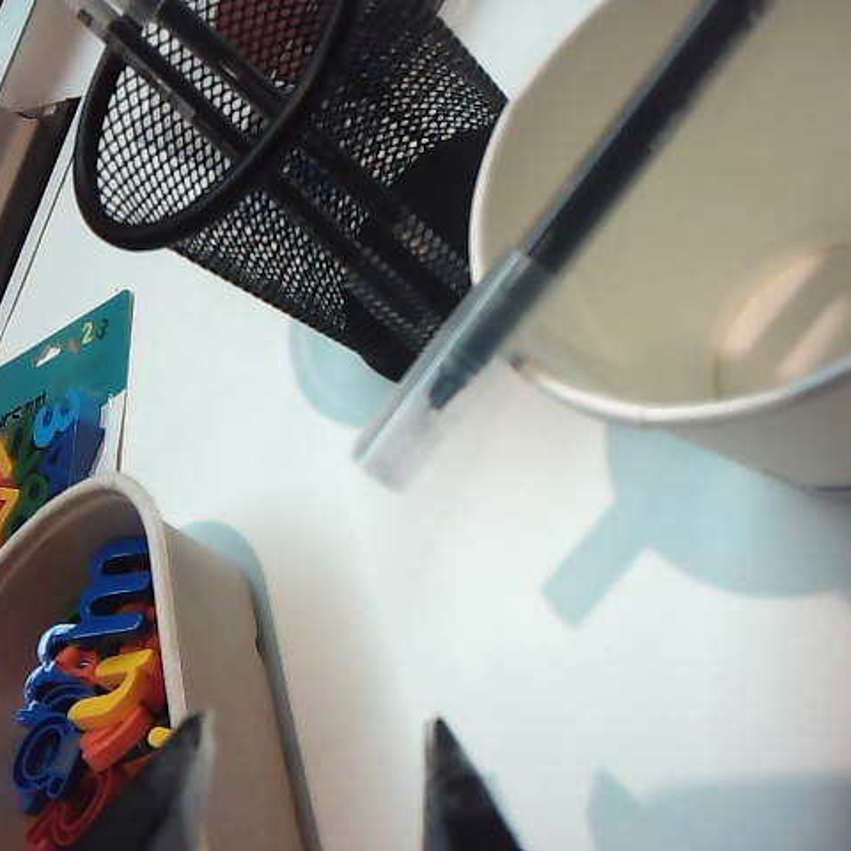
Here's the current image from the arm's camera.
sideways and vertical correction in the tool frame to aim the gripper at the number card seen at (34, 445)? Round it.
The gripper should go 15 centimeters left and 10 centimeters down.

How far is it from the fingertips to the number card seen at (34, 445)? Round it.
29 centimeters, roughly.

